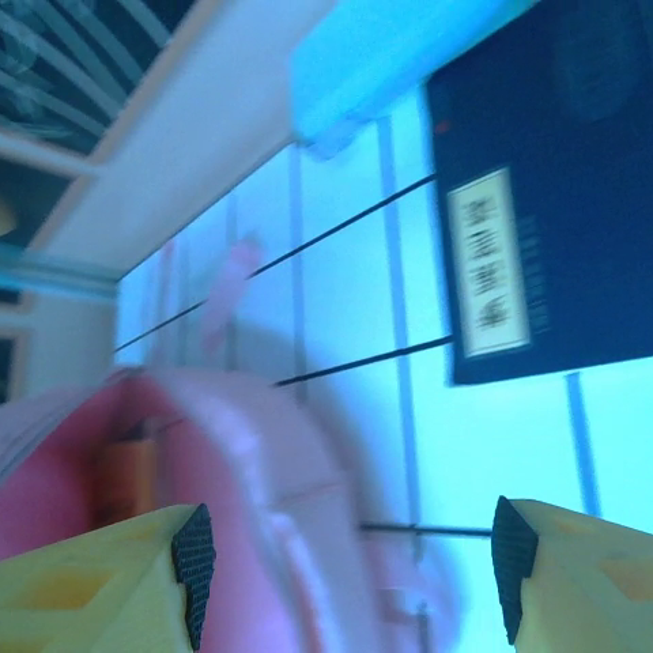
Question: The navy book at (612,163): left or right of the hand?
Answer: right

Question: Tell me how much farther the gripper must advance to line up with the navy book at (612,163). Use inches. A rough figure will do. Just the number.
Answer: 7

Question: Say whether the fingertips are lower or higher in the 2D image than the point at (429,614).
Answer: higher

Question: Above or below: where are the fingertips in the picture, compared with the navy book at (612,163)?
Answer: below

